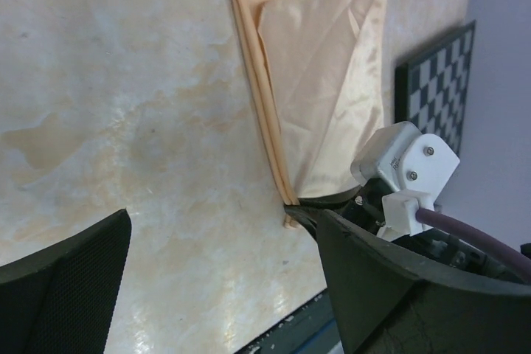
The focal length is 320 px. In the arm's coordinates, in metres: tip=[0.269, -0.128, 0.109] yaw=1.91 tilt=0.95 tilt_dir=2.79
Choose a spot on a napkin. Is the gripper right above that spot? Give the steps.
Napkin: at (318, 95)
Where the gripper would land: (130, 184)
Offset right in the image ~ 0.222 m
Offset up in the image ~ 0.068 m
Image right, in the arm's axes = (cos(yaw), sin(yaw)) = (cos(1.91), sin(1.91)) = (-0.333, 0.943)
Image up, in the arm's axes = (-sin(yaw), cos(yaw)) = (-0.943, -0.333)
Move = offset right * image right + offset up * image up = 0.222 * (-0.333, 0.943) + 0.068 * (-0.943, -0.333) = (-0.138, 0.187) m
New position = tip + move = (0.269, -0.128) + (-0.138, 0.187) = (0.131, 0.059) m
Length of the move = sqrt((-0.138)**2 + 0.187**2) = 0.232 m
Lined up (within 0.02 m)? 0.232 >= 0.02, so no
